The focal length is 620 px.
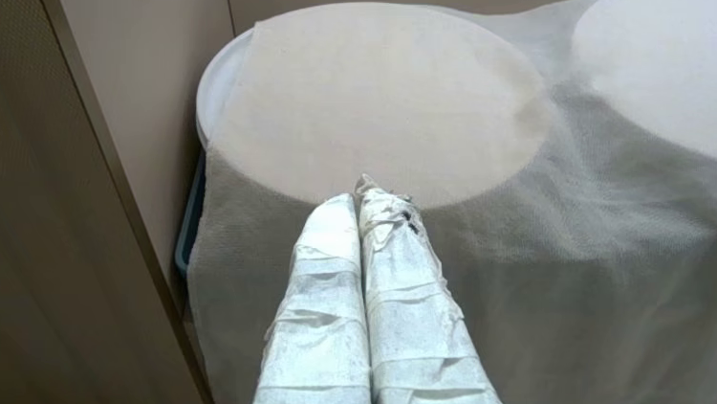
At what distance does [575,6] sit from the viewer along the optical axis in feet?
1.683

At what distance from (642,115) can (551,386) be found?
189mm

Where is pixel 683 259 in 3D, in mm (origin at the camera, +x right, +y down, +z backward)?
(188, 35, -374)

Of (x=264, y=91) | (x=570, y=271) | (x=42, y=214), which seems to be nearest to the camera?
(x=42, y=214)

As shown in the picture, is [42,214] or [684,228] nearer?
[42,214]

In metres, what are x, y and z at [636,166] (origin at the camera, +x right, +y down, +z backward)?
(0.169, -0.021, -0.395)

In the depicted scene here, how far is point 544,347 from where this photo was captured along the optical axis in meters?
0.403

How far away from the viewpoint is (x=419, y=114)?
0.423m

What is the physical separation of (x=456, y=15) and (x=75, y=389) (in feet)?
1.354

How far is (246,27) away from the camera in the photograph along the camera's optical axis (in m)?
0.625

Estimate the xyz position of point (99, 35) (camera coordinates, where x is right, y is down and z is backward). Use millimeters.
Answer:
(-117, -74, -274)

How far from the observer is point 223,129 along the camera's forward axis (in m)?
0.400

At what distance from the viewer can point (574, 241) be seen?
0.368 m

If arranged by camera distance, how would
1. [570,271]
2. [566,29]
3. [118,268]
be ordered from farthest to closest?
[566,29] → [570,271] → [118,268]

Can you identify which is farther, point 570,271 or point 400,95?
point 400,95

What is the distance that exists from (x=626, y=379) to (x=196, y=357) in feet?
0.962

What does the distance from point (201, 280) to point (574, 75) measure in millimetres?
285

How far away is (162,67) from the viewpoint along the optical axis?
1.225ft

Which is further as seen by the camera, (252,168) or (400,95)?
(400,95)

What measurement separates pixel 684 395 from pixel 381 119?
285 millimetres

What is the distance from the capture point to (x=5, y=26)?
0.235m

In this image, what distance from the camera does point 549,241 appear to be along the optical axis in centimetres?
36.5

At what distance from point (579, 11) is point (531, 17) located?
0.039 metres
